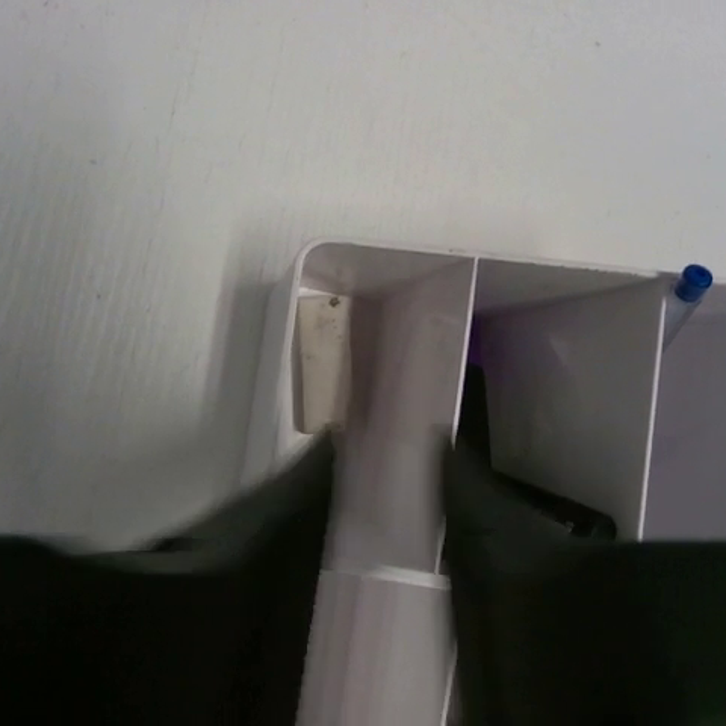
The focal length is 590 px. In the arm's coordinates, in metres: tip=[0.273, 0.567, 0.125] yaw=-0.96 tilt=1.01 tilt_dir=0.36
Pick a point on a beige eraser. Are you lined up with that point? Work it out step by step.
Beige eraser: at (322, 365)
Where the gripper would land, going straight down: (303, 429)
Gap right in the image ≈ 0.005 m
Gap up in the image ≈ 0.026 m
Image right, in the arm's axes = (cos(yaw), sin(yaw)) = (cos(-0.96), sin(-0.96)) = (0.574, -0.819)
Image up, in the arm's axes = (-sin(yaw), cos(yaw)) = (0.819, 0.574)
Move = gap right × image right + gap up × image up = 0.005 × (0.574, -0.819) + 0.026 × (0.819, 0.574) = (0.024, 0.011) m
Target = tip + move = (0.273, 0.567) + (0.024, 0.011) = (0.297, 0.578) m
Length of the move = √(0.024² + 0.011²) = 0.026 m
Lined up (within 0.02 m)? 0.026 ≥ 0.02, so no
